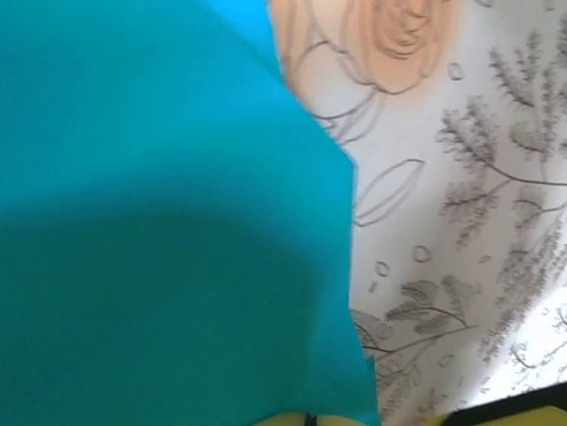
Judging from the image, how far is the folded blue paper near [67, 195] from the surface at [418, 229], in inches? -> As the crow flies, the folded blue paper near [67, 195] to the surface at [418, 229] is 2.8 inches.
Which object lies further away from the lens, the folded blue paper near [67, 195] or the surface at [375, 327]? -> Comparing how far the folded blue paper near [67, 195] and the surface at [375, 327] are from the camera, the farther is the surface at [375, 327].
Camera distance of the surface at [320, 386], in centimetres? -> The z-distance from the camera to the surface at [320, 386] is 9.0 centimetres.
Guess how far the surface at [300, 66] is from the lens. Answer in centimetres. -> From where the picture was taken, the surface at [300, 66] is about 7.6 centimetres away.
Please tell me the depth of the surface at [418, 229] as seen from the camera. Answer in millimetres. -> From the viewpoint of this photo, the surface at [418, 229] is 107 millimetres away.
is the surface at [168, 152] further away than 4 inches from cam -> Nope
